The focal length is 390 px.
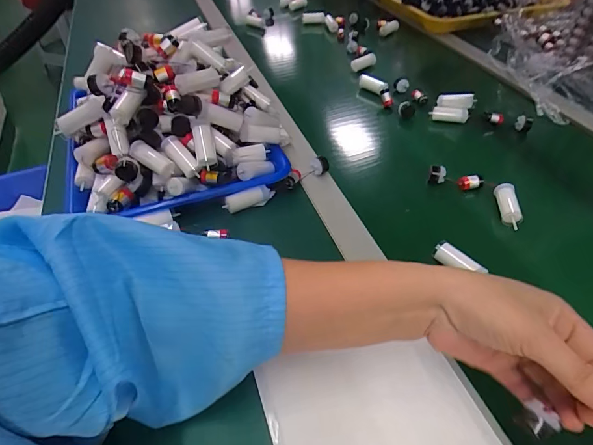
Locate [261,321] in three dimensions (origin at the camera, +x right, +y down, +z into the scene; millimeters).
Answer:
(-23, 66, 256)

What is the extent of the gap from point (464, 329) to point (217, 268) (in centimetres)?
16.1

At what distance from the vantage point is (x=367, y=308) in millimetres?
253

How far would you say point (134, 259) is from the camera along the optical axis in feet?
0.841

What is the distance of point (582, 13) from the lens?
63.8 cm

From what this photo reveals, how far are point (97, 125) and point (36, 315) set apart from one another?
283 millimetres

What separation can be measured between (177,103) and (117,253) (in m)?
0.216

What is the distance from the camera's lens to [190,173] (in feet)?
1.393

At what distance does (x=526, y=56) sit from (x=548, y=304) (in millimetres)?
580

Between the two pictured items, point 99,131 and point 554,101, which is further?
point 554,101

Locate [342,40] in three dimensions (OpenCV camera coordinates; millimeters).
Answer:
(99, -388, 822)

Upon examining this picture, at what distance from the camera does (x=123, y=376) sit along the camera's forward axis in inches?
8.34

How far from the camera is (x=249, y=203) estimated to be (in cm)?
44.3

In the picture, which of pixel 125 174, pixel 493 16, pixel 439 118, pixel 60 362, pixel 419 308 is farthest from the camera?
pixel 493 16

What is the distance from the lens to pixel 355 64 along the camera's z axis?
0.716 metres

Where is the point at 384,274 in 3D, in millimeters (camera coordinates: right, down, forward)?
(59, 34, 257)

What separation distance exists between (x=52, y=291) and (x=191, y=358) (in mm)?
95

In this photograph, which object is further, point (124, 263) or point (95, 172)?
point (95, 172)

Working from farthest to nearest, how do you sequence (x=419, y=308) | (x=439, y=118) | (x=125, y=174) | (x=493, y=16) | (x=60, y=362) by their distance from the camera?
(x=493, y=16) → (x=439, y=118) → (x=125, y=174) → (x=419, y=308) → (x=60, y=362)

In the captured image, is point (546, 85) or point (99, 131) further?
point (546, 85)

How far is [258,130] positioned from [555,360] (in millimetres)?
365

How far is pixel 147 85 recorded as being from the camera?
0.396m

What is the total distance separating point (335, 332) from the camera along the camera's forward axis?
10.20 inches
